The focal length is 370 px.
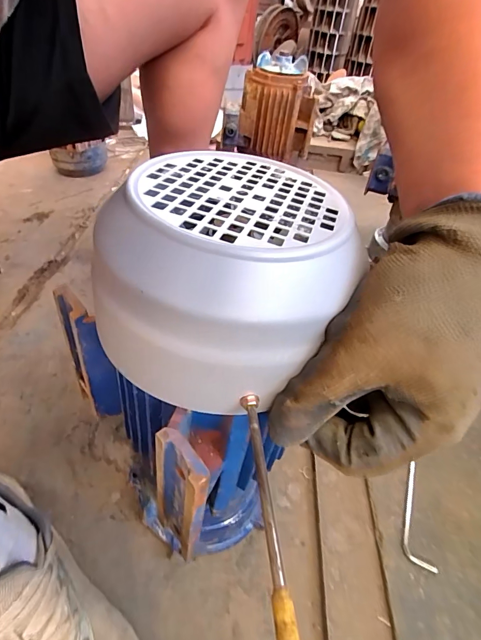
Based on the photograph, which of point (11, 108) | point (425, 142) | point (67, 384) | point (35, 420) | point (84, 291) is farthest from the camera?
point (84, 291)

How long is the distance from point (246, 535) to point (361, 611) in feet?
0.45

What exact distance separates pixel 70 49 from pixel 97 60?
35 millimetres

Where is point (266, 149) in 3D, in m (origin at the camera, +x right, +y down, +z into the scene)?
(0.065, -0.434, 0.908)

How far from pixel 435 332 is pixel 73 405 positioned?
52.9cm

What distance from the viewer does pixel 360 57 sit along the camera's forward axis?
201.6 centimetres

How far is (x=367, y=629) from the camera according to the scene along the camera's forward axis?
1.377 feet

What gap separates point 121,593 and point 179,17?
0.69m

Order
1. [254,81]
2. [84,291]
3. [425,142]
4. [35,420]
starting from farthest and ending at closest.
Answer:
[254,81], [84,291], [35,420], [425,142]

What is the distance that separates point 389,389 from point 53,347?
0.60 m

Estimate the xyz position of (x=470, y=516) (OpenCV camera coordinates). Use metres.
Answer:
(0.290, 0.245, 0.511)

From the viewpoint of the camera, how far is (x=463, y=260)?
0.574 ft

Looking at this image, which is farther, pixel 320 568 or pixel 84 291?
pixel 84 291

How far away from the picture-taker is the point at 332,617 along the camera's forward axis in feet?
1.40

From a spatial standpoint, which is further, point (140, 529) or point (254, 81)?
point (254, 81)

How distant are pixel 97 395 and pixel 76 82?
0.38 meters

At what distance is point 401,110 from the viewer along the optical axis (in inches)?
9.29

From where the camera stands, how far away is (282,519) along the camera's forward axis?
19.83 inches

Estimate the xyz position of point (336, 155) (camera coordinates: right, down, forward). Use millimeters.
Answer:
(345, -602, 1317)

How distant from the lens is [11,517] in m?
0.32

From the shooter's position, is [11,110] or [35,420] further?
[35,420]

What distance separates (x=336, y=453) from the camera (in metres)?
0.20

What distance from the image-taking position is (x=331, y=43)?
1924 mm
